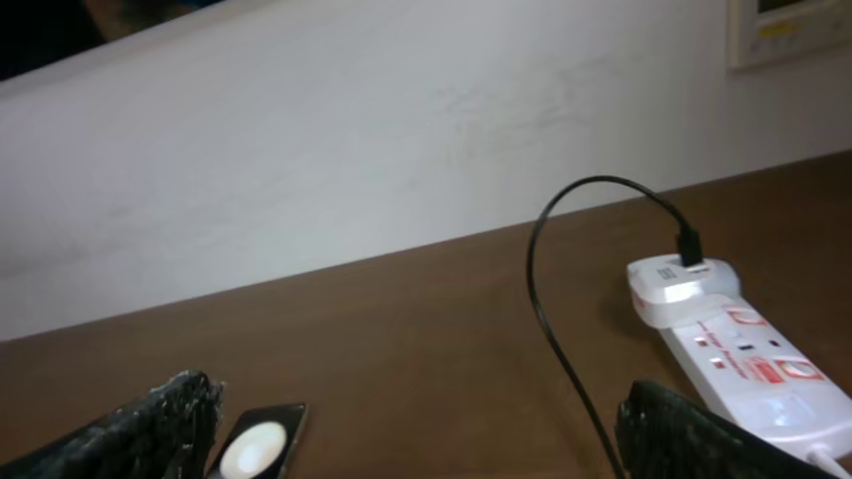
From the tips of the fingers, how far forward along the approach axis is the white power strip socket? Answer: Roughly 13.1cm
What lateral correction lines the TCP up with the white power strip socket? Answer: Right: 20.8cm
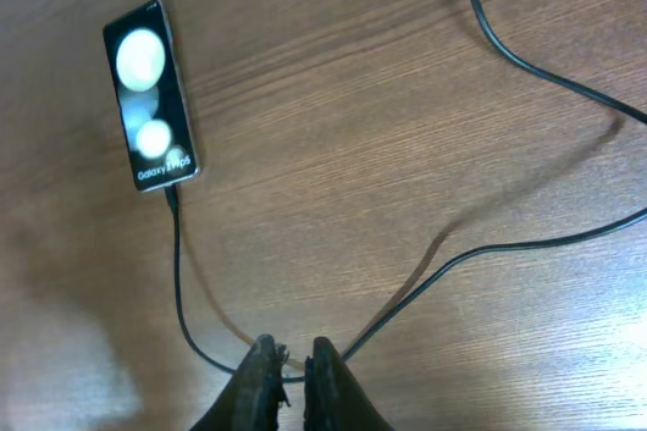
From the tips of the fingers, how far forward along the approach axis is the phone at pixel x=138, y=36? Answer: Roughly 32.6cm
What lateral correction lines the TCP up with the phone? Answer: Left: 14.9cm
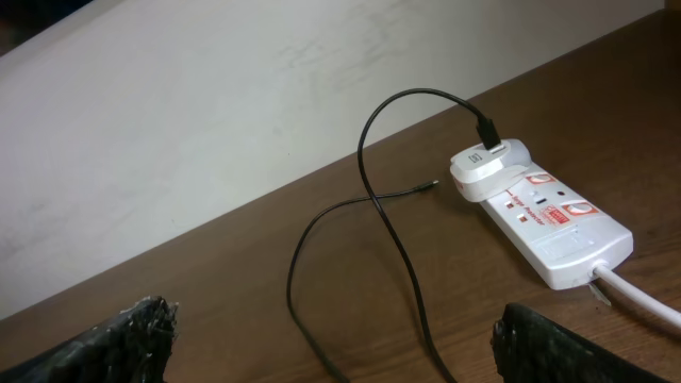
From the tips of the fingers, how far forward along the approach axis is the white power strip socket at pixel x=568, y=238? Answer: Roughly 14.7cm
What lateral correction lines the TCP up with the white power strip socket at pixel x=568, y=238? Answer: Right: 17.1cm
